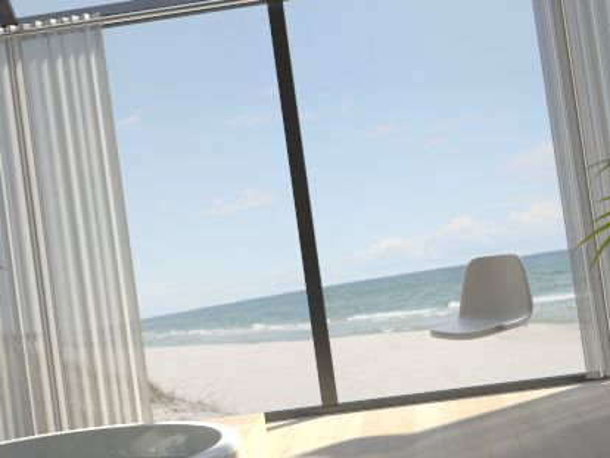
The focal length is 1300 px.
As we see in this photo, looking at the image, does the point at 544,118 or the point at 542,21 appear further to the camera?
the point at 544,118

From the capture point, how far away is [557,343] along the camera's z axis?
16.4m

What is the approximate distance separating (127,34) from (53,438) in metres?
11.1

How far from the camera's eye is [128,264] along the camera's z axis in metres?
6.37

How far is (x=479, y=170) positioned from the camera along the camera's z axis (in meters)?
16.5

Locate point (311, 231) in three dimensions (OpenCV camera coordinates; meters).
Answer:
(0.03, 0.01, 6.40)

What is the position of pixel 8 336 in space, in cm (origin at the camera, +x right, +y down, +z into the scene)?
(-145, 52, 641)

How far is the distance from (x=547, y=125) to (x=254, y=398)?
5035mm

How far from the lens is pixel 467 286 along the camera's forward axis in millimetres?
6081

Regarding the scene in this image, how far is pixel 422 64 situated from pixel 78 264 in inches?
423

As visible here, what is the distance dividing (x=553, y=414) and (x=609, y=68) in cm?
170

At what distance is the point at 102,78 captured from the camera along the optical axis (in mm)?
6384

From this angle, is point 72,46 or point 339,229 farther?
point 339,229

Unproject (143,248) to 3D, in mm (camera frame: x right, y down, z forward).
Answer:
(-2023, 236, 16358)

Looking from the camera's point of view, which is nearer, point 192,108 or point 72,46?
point 72,46

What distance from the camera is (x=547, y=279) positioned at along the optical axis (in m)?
16.4

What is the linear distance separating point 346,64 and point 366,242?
7.52 feet

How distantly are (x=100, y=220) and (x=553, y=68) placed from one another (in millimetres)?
2297

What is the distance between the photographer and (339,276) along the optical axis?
54.6ft

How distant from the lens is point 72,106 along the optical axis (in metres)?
6.36

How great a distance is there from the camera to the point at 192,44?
16.5 meters
